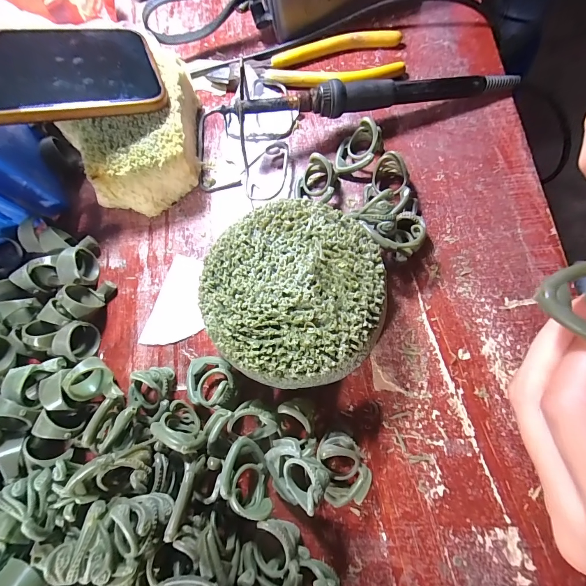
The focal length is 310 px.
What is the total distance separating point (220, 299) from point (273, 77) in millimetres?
197

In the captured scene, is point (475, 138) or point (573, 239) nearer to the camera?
point (475, 138)

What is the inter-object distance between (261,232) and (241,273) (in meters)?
0.025

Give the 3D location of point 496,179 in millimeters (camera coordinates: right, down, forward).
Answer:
(139, -78, 213)

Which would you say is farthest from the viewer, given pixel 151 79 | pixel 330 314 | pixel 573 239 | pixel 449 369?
pixel 573 239

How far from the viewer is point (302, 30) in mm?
264

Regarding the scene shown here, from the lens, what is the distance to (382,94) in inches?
8.35

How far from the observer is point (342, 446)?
16.3cm

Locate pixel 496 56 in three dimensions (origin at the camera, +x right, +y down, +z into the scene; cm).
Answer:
(15.6, -18.1, 23.8)

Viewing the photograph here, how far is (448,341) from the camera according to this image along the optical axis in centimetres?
18.8

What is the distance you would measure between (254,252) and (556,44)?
5.038ft

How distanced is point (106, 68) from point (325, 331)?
0.220m

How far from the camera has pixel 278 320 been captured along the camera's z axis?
0.160 metres

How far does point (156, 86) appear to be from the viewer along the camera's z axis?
8.04 inches

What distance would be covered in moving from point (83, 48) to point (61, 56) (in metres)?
0.016

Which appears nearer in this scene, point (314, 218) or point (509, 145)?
point (314, 218)

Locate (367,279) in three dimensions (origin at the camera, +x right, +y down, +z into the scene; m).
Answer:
(0.039, -0.007, 0.162)

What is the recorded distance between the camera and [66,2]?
23.3 centimetres

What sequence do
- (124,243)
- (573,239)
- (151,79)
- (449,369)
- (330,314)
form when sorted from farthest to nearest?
(573,239) > (124,243) > (151,79) > (449,369) > (330,314)

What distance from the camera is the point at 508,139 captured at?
0.220 m

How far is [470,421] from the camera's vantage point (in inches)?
6.87

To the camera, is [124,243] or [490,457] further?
[124,243]

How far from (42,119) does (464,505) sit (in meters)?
0.321
